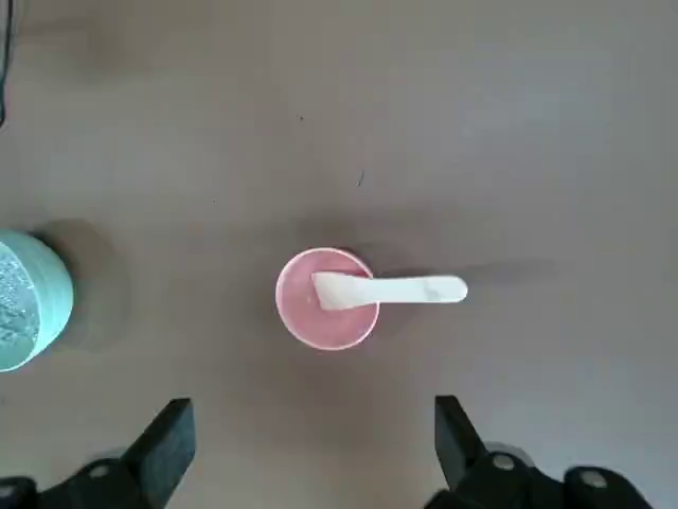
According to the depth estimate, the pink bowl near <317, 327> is 19 inches from the camera.
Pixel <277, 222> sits 20 inches from the camera.
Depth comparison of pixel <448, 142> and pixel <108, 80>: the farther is pixel <108, 80>.
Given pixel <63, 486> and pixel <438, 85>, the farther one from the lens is pixel <438, 85>.
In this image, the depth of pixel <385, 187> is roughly 19 inches.
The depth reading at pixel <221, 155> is 20 inches.
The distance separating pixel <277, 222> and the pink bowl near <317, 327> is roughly 5 inches.
